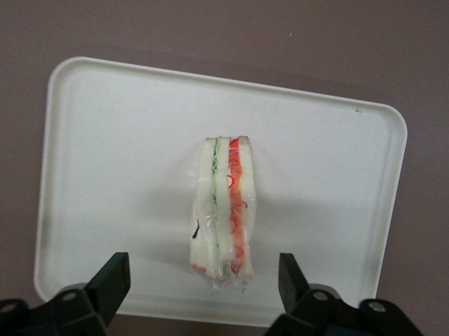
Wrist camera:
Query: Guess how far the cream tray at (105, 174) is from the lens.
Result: 28.9 cm
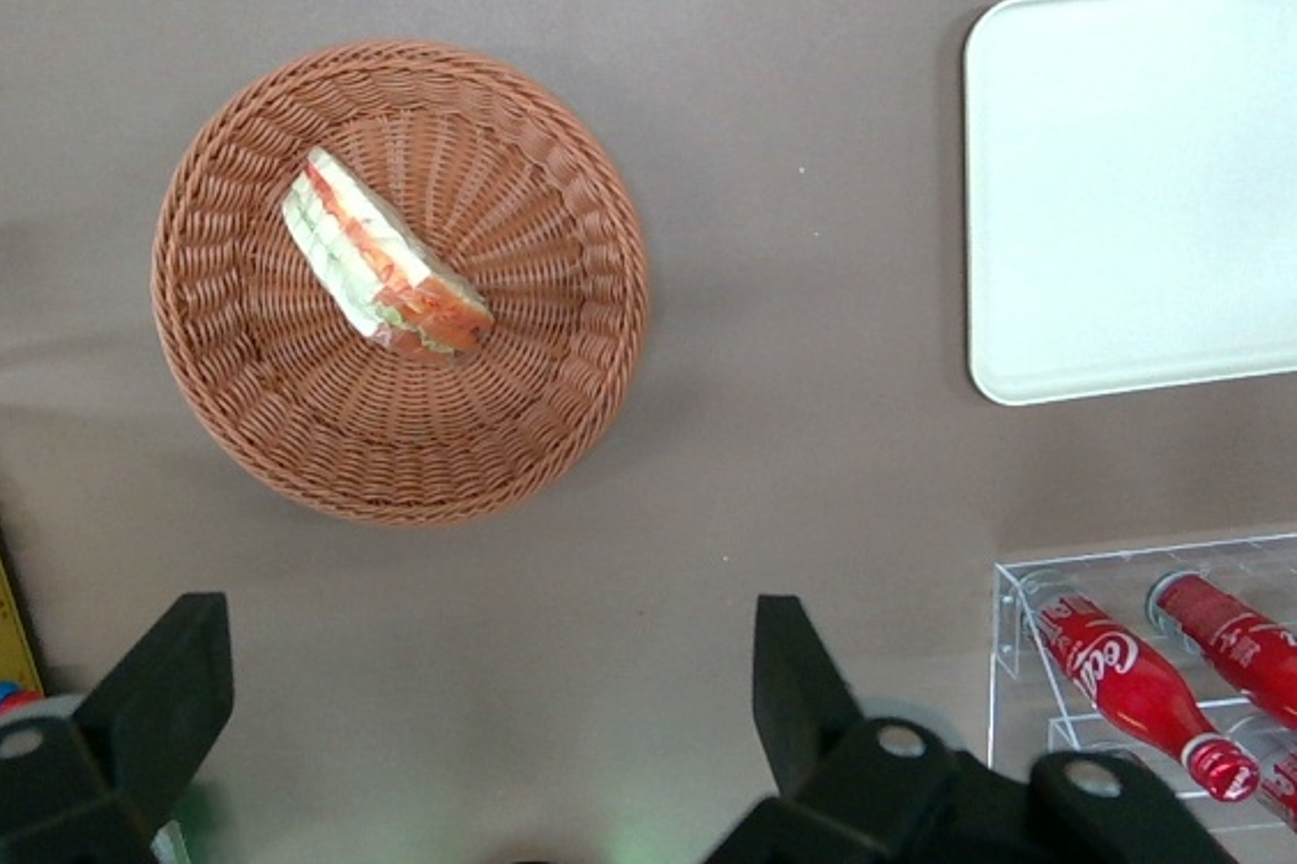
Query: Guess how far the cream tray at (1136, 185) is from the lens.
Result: 57.6 cm
